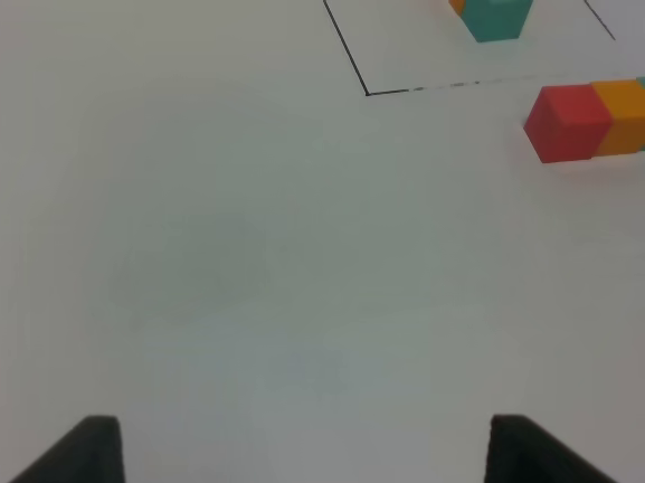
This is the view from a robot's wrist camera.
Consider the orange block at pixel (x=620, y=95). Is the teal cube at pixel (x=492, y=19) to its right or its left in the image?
left

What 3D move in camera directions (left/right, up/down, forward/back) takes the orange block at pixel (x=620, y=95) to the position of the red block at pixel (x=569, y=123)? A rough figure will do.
4 centimetres to the left / 2 centimetres down / 2 centimetres back

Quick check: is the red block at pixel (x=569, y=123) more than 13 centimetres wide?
no

